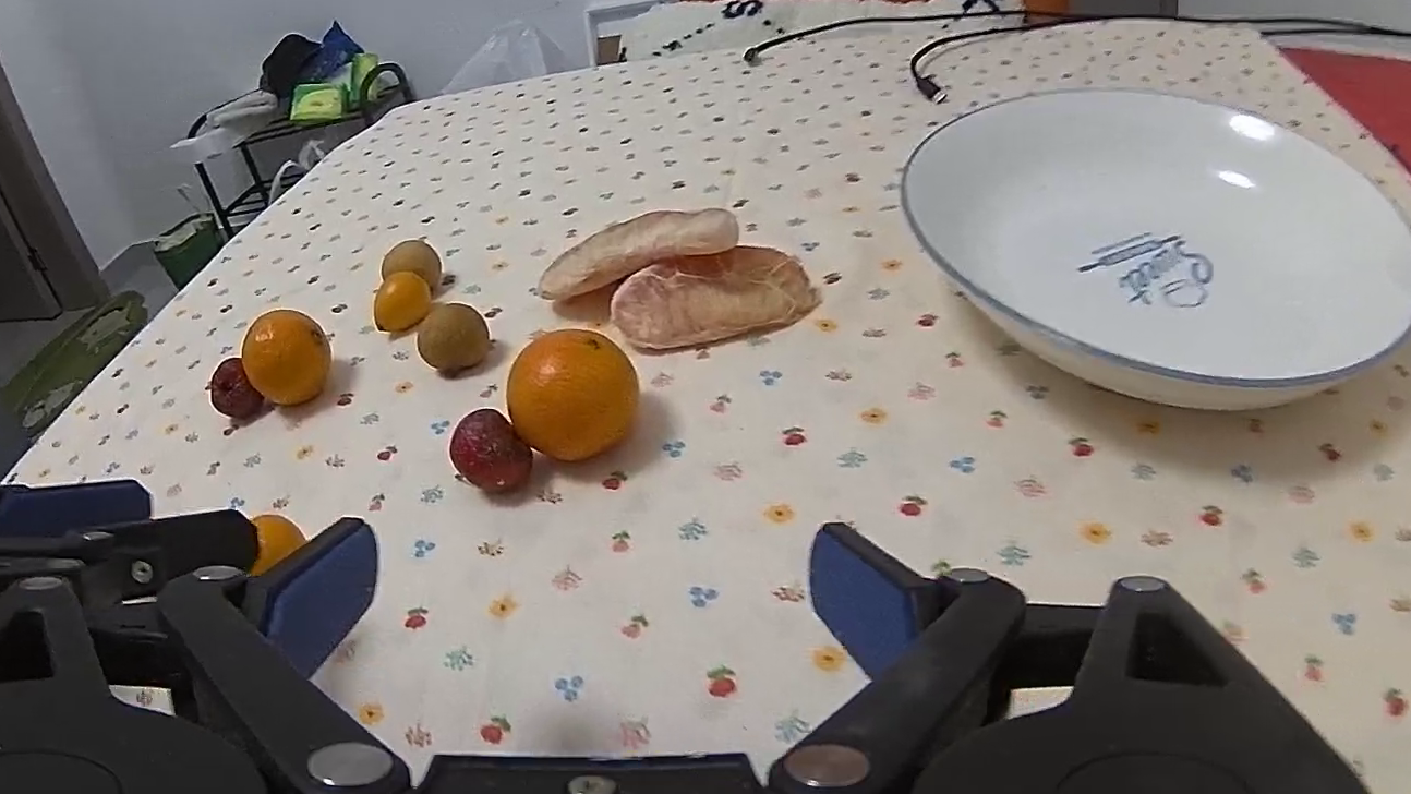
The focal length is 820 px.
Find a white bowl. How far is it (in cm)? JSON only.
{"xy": [1170, 249], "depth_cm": 26.0}
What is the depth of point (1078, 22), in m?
0.503
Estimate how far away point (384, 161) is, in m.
0.561
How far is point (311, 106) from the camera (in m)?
1.847
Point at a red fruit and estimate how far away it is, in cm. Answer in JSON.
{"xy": [486, 450], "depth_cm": 24.7}
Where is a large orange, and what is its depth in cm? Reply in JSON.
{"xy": [570, 381], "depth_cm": 24.5}
